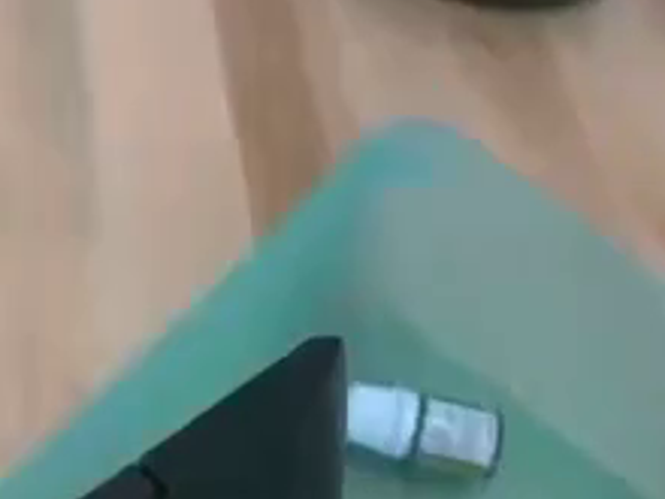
point (545, 104) depth value: 14.2 inches.
point (337, 270) distance from viewpoint: 10.3 inches.
3D dist point (237, 52) to point (524, 400): 6.0 inches.
point (587, 364) camera range: 10.3 inches.
distance from camera to point (524, 400): 11.0 inches.
distance between point (315, 107) and point (337, 270): 3.5 inches.
point (237, 52) distance from viewpoint: 13.3 inches.
point (315, 107) camera depth: 13.1 inches.
